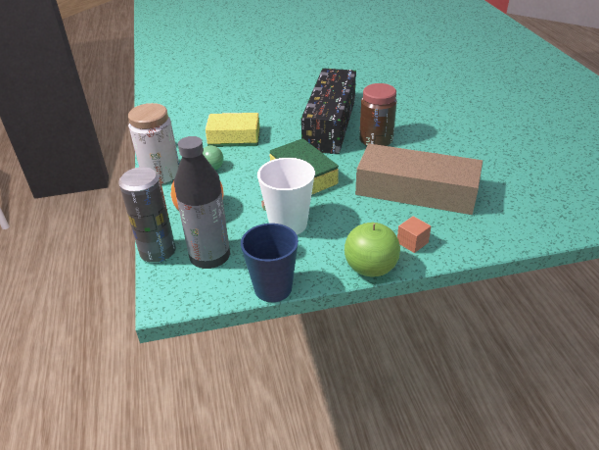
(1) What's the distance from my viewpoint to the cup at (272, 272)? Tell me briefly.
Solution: Around 679 millimeters.
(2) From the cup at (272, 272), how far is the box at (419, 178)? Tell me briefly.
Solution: 300 millimeters
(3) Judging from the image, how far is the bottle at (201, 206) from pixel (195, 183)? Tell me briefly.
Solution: 32 millimeters or so.
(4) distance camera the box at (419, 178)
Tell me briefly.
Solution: 847 millimeters or so.
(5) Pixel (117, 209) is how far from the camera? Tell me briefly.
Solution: About 2308 millimeters from the camera.
